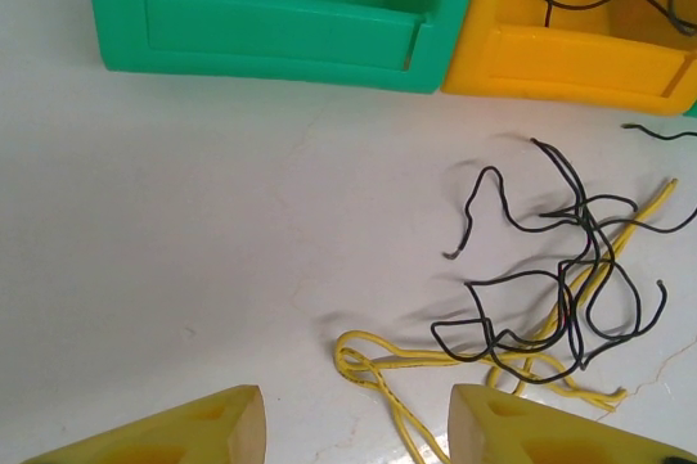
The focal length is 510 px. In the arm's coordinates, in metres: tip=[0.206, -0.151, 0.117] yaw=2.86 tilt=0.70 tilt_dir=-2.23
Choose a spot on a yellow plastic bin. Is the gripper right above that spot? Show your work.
Yellow plastic bin: pixel (617, 53)
Spot straight below the gripper: (276, 366)
Offset right in the picture ≈ 0.127 m
Offset up in the picture ≈ 0.120 m
Picture right, in the arm's axes = (cos(yaw), sin(yaw)) = (cos(2.86), sin(2.86)) = (-0.961, 0.278)
Picture up, in the arm's axes = (-sin(yaw), cos(yaw)) = (-0.278, -0.961)
Move = offset right · picture right + offset up · picture up = 0.127 · (-0.961, 0.278) + 0.120 · (-0.278, -0.961) = (-0.155, -0.080) m
Target = tip + move = (0.206, -0.151) + (-0.155, -0.080) = (0.051, -0.231) m
Distance to move = √((-0.155)² + (-0.080)²) = 0.174 m
Lined up (within 0.02 m)? 0.174 ≥ 0.02, so no
